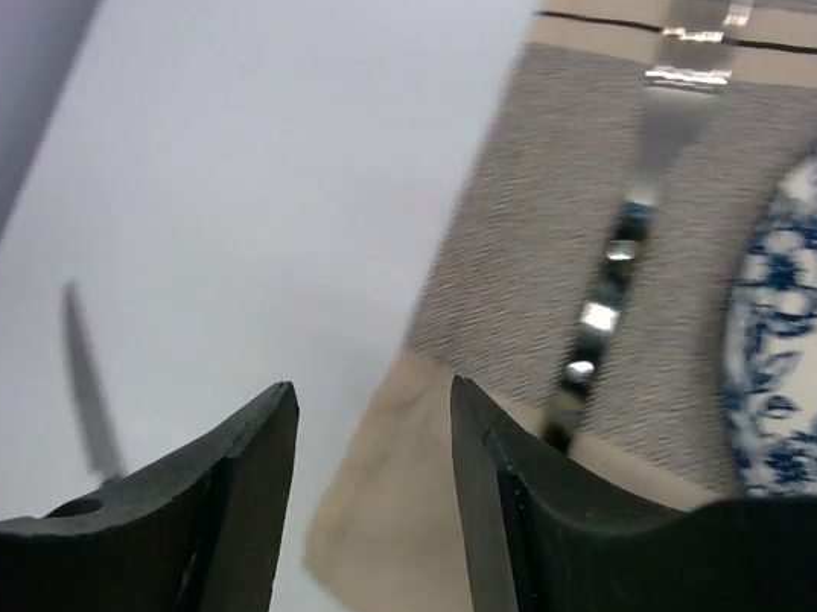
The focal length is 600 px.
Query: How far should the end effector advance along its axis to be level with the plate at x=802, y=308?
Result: around 43 mm
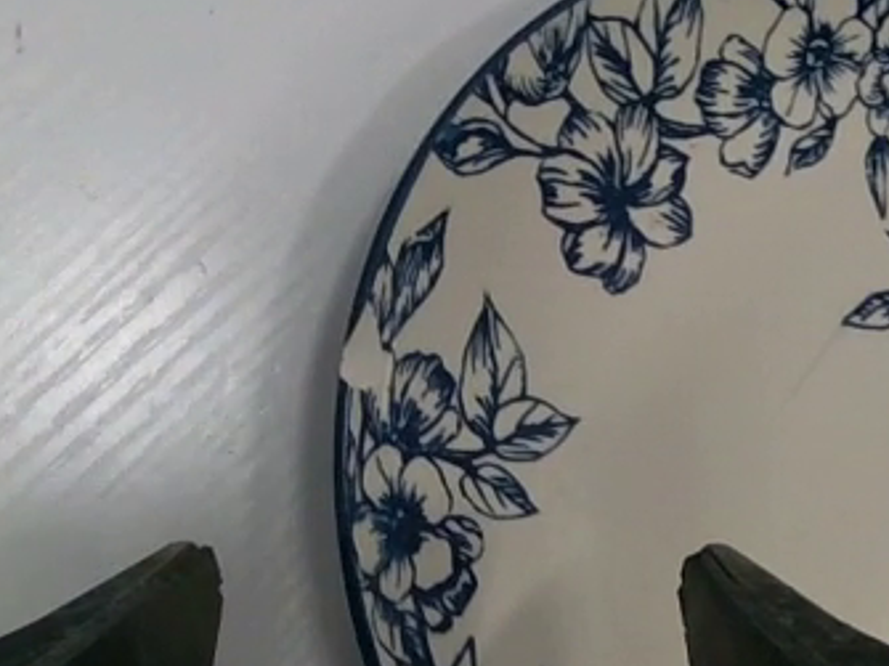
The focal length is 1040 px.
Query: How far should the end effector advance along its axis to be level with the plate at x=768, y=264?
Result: around 76 mm
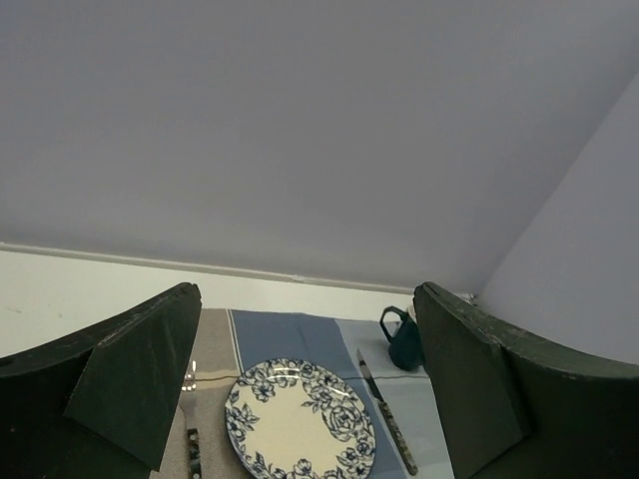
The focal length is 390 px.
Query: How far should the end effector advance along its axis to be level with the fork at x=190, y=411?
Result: around 67 mm
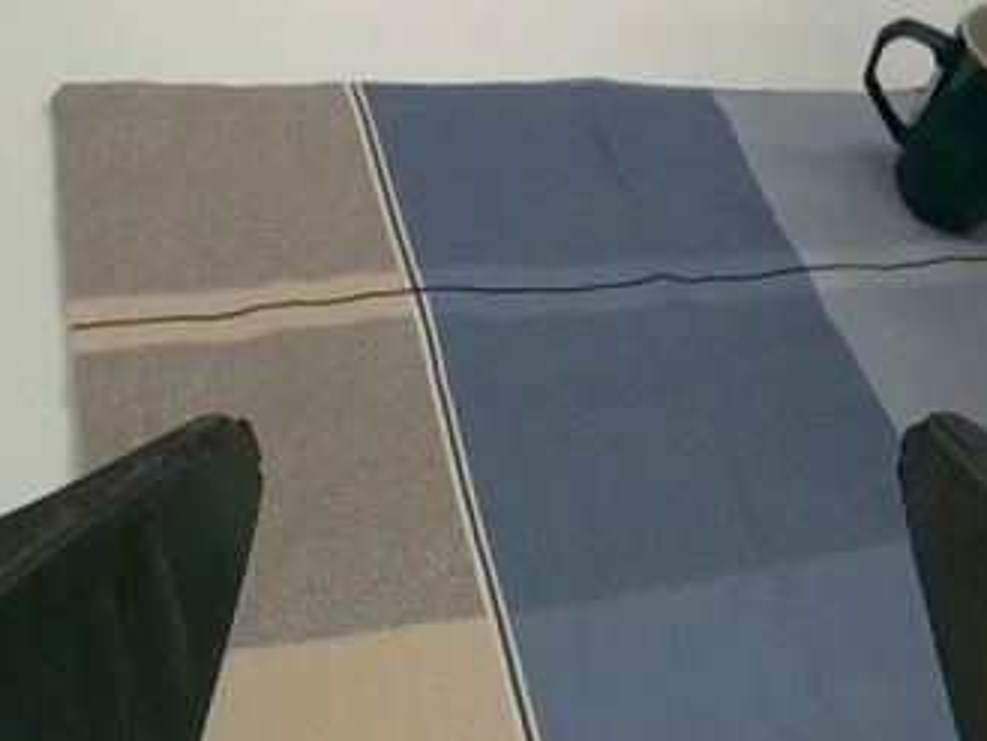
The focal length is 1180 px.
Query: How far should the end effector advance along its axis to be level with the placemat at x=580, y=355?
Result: around 241 mm
